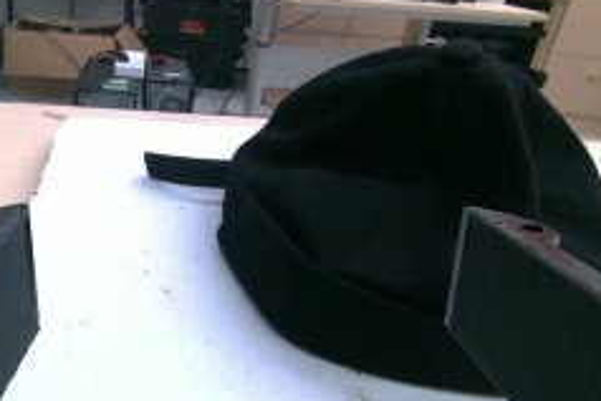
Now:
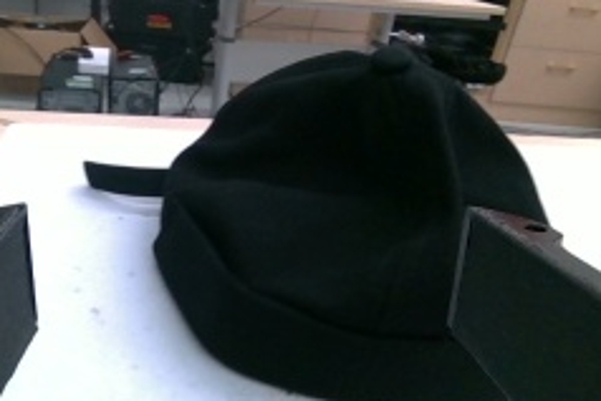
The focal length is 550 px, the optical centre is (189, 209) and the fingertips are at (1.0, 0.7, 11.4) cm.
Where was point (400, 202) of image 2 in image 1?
[472, 191]
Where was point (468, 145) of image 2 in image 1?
[540, 137]
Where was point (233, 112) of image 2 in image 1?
[295, 105]
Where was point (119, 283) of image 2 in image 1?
[187, 266]
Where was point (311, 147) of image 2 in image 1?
[378, 138]
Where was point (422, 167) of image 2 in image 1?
[496, 157]
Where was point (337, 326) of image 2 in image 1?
[410, 307]
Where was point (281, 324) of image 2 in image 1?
[355, 304]
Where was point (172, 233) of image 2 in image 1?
[240, 219]
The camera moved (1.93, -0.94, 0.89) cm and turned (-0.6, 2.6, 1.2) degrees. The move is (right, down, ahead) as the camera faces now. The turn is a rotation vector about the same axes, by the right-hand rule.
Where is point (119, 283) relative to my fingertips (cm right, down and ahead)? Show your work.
Match in image 1: (187, 266)
Lens distortion: small
With the camera's turn undone = (187, 266) rotated by (0.6, -2.6, -1.2) degrees = (163, 261)
Disparity in x = 163 − 119 = 44 px
Pixels from centre = 163 − 189 = -26 px
Depth = (focal length × move right − pixels from centre × move ahead) ÷ disparity = (550 × 1.93 − (-26) × 0.89) ÷ 44 = (1061.5 − (-23.14)) ÷ 44 = 1084.64 ÷ 44 = 24.7 cm
Right of the camera = (x − centre x) × depth ÷ focal length = (119 − 189) × 24.7 ÷ 550 = -3.1 cm
Down from the camera = (y − centre y) × depth ÷ focal length = (283 − 209) × 24.7 ÷ 550 = 3.3 cm
From the fingertips = (right, down, depth) − fingertips = (-3.1, 3.3, 24.7) − (1.0, 0.7, 11.4) = (-4.1, 2.6, 13.3) cm
Would closing now pinch that exact spot? no
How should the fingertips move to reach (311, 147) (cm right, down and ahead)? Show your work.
Match in image 1: (378, 138)
Lens distortion: small
With the camera's turn undone = (378, 138) rotated by (0.6, -2.6, -1.2) degrees = (349, 130)
Disparity in x = 349 − 311 = 38 px
Pixels from centre = 349 − 189 = 160 px
Depth = (focal length × move right − pixels from centre × move ahead) ÷ disparity = (550 × 1.93 − 160 × 0.89) ÷ 38 = (1061.5 − 142.4) ÷ 38 = 919.1 ÷ 38 = 24.2 cm
Right of the camera = (x − centre x) × depth ÷ focal length = (311 − 189) × 24.2 ÷ 550 = 5.4 cm
Down from the camera = (y − centre y) × depth ÷ focal length = (147 − 209) × 24.2 ÷ 550 = -2.7 cm
From the fingertips = (right, down, depth) − fingertips = (5.4, -2.7, 24.2) − (1.0, 0.7, 11.4) = (4.4, -3.4, 12.8) cm
Would closing now pinch that exact spot? no
